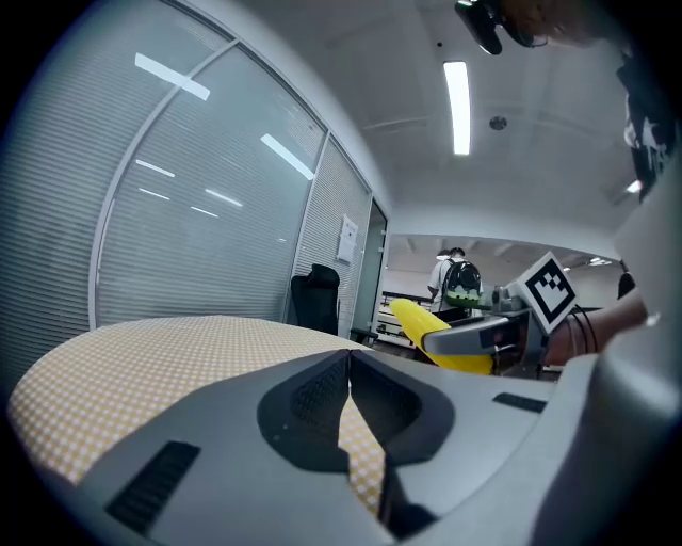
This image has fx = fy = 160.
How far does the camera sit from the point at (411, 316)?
0.202 metres
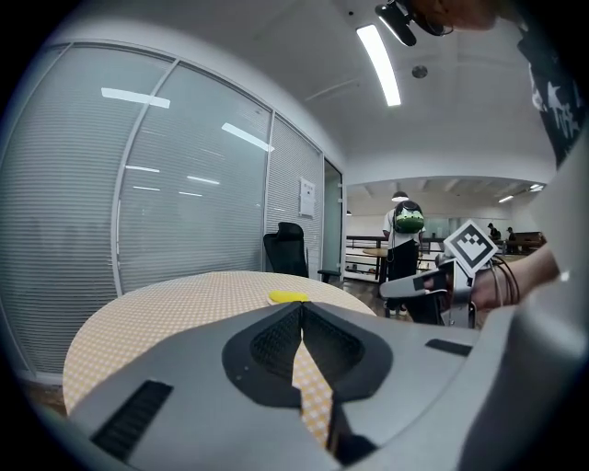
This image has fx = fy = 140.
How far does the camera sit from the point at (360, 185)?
2.729 metres
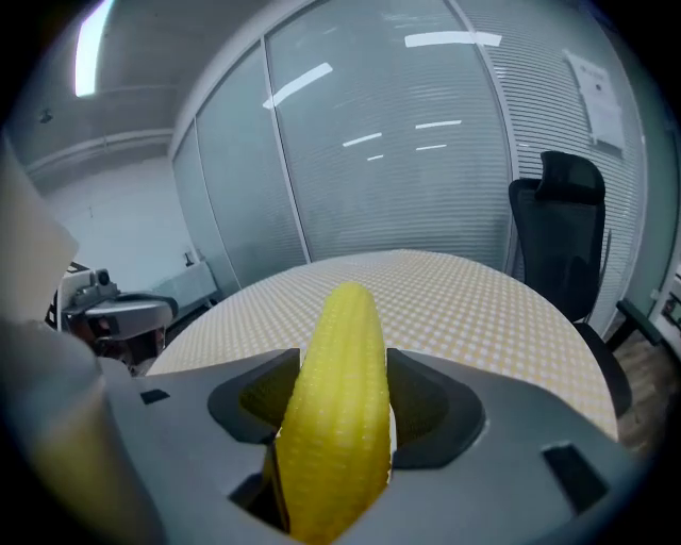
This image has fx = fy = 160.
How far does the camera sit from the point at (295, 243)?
1.002 metres
